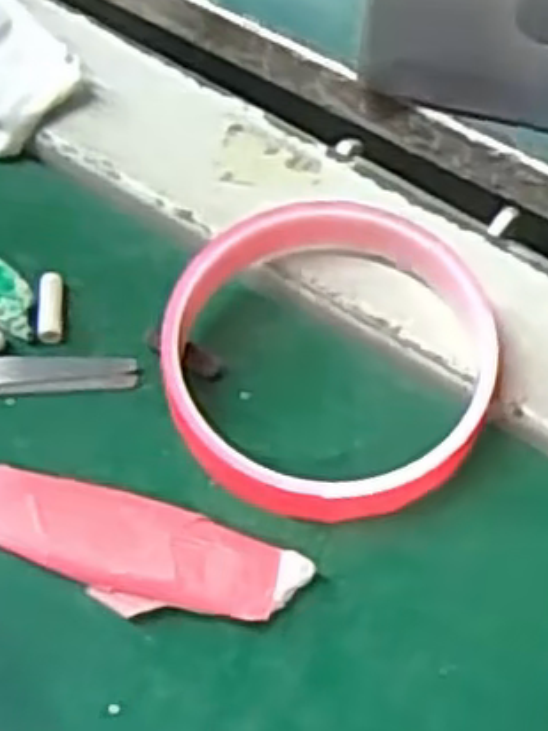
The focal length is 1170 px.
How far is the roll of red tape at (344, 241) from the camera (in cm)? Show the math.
Edge pixels: (159, 362), (503, 362)
Physical size: about 8.9 cm
Size in the image = 503 - 159 = 344 px
Depth = focal length * physical size / size in the image = 1170 * 8.9 / 344 = 30.3 cm
